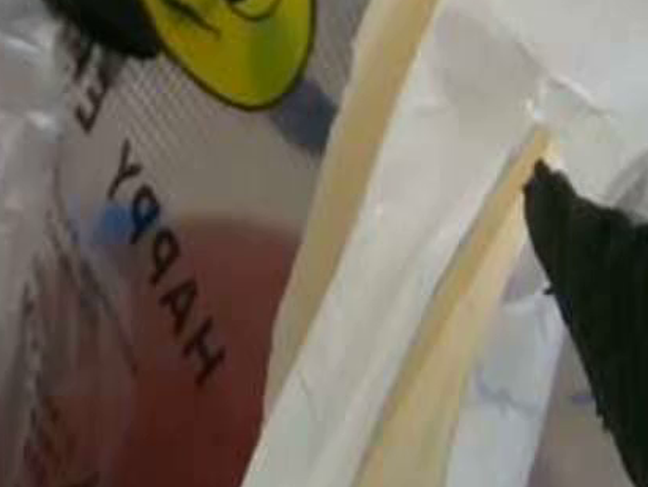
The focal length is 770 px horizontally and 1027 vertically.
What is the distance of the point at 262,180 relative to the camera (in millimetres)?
267

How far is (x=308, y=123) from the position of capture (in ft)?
0.867

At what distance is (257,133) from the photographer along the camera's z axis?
261mm

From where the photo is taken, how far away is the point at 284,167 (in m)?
0.267

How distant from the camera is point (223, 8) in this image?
0.241 metres

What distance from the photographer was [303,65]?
0.256 m
